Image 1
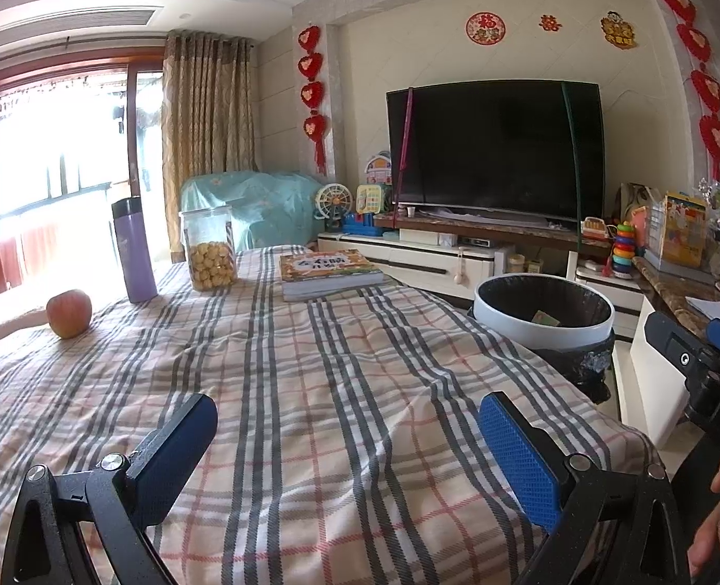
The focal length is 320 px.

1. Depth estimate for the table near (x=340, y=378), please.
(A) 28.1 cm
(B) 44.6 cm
A
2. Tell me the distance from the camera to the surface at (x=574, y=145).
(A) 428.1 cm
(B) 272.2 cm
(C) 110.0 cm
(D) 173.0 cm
C
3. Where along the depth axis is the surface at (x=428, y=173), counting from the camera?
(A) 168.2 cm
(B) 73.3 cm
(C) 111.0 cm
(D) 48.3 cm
A
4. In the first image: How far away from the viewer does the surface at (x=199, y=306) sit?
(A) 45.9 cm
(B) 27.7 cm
A
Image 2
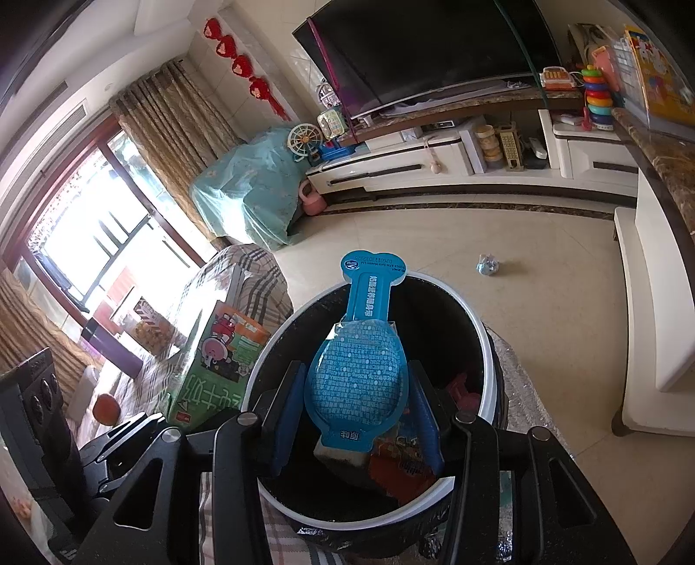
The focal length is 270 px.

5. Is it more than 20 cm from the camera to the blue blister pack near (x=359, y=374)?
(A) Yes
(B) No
B
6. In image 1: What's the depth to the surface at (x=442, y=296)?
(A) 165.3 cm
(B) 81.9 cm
A
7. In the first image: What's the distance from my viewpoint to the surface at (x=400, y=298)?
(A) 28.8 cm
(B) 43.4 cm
B
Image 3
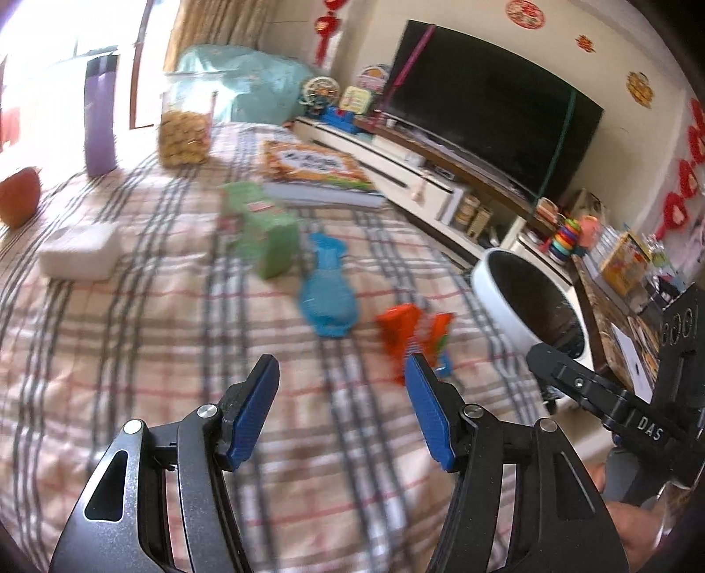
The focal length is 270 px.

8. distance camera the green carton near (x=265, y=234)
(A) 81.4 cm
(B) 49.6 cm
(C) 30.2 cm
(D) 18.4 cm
D
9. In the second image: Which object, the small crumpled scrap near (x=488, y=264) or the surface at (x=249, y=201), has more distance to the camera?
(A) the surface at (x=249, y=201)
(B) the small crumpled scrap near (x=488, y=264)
A
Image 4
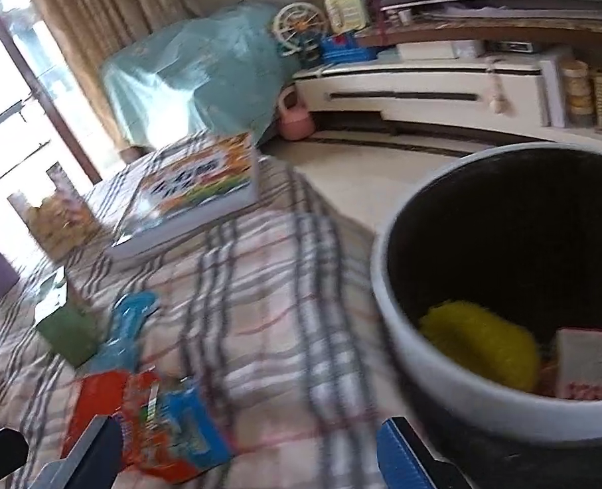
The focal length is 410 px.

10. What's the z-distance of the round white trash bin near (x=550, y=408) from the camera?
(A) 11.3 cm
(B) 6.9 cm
A
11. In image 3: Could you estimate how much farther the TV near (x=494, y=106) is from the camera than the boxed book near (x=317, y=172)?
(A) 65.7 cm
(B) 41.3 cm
A
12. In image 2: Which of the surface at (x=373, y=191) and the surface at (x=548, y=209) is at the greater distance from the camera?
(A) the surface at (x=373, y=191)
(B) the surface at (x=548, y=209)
A
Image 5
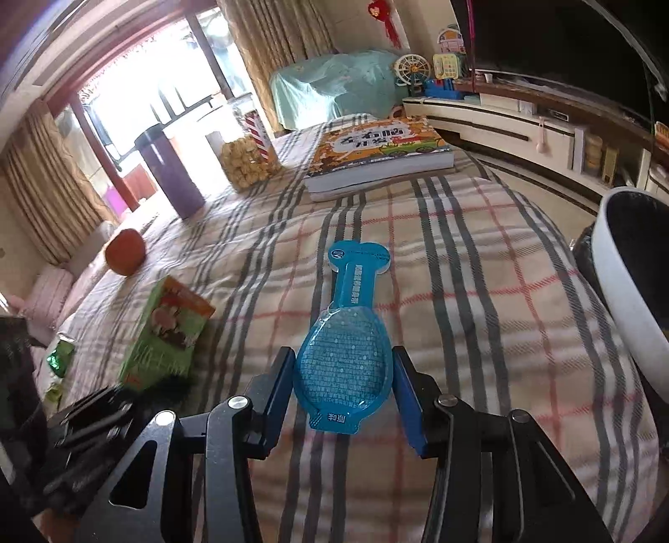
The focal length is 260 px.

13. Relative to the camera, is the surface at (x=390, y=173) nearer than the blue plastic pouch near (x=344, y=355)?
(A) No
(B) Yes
A
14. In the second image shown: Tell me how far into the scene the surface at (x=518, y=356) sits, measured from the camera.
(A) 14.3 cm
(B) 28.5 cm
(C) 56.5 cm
C
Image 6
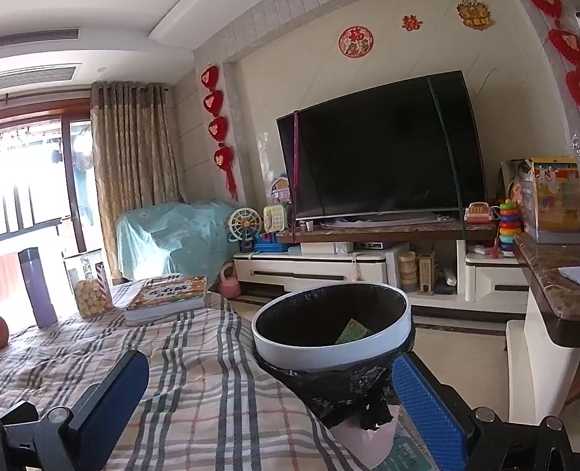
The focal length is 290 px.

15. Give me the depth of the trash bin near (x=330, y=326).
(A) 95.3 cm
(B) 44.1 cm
B
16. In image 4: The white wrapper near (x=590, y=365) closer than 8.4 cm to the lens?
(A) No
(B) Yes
A
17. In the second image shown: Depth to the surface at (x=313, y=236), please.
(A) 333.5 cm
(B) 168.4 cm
B
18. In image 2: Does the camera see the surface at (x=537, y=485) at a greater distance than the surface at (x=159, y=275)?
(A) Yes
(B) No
B
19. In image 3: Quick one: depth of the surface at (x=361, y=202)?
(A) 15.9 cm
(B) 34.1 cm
B
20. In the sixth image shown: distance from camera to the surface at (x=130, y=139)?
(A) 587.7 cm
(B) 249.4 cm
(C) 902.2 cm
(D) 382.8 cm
B
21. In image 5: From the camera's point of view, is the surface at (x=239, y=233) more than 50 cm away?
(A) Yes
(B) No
B
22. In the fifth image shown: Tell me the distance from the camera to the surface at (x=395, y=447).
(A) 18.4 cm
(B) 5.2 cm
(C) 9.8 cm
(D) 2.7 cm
C
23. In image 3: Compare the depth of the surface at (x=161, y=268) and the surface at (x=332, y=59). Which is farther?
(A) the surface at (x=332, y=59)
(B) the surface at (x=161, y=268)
A
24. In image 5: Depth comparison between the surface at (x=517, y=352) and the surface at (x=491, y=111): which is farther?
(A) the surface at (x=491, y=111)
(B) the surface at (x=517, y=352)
A
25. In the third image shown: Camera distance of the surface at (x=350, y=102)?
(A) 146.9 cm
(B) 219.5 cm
A
